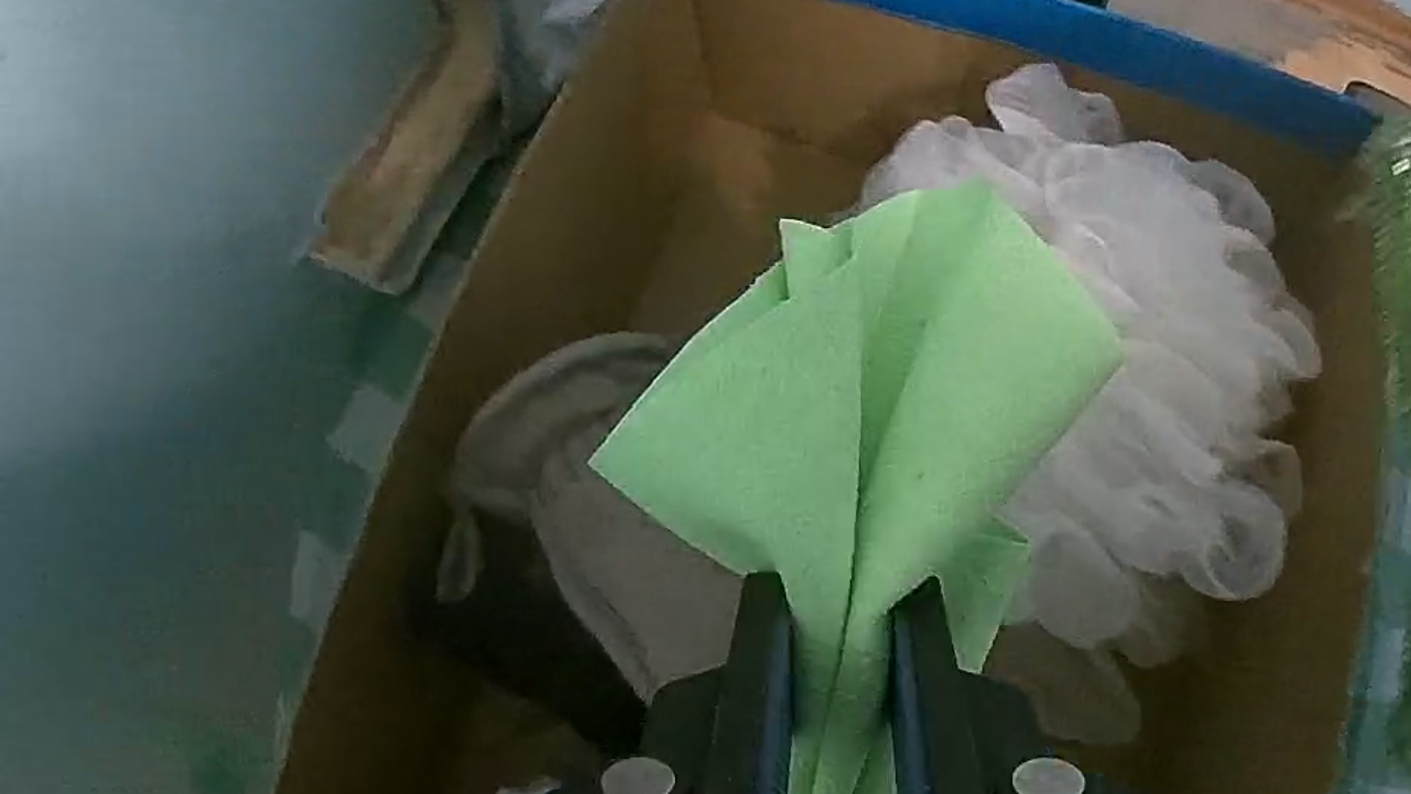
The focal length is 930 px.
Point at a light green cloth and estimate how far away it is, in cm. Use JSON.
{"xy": [840, 437], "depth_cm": 11.3}
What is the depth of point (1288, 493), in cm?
22.4
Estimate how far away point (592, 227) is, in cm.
27.4
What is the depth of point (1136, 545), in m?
0.193
